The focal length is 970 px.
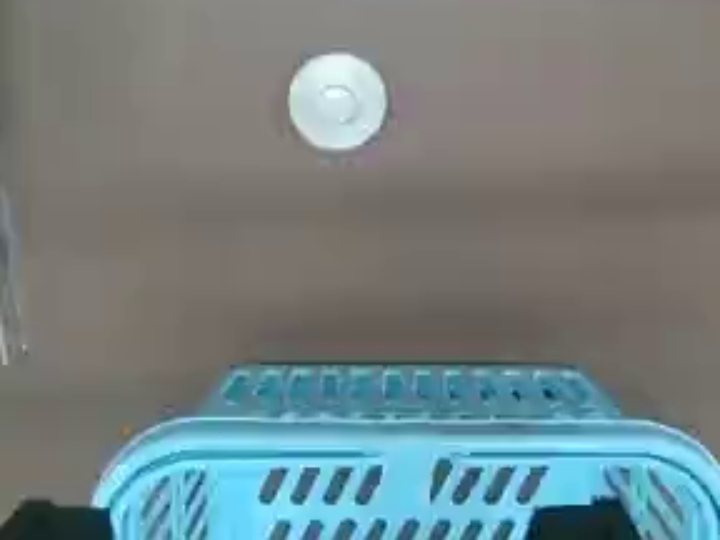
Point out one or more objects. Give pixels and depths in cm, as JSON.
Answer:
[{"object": "lid", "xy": [338, 101], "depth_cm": 59.1}]

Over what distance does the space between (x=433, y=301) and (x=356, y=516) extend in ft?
0.53

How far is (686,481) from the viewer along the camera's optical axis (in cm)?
47.4

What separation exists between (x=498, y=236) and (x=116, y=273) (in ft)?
0.81

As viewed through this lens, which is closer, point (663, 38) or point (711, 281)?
point (663, 38)

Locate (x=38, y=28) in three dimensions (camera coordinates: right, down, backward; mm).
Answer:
(-195, -147, -585)

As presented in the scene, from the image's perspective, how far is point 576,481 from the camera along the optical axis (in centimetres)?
65.1

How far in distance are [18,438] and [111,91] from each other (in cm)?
24.3

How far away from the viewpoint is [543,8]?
1.892 feet

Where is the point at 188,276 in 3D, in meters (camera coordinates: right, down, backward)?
(-0.110, 0.003, -0.625)

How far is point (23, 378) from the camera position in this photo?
64.6 centimetres

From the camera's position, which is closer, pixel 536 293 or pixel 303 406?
pixel 303 406

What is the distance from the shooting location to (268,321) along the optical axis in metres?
0.63

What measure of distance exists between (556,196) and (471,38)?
4.44 inches

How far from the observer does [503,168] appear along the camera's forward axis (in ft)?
1.98

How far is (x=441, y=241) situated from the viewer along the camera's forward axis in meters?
0.62

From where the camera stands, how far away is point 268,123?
0.60m

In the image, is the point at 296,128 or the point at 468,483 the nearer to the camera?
the point at 296,128
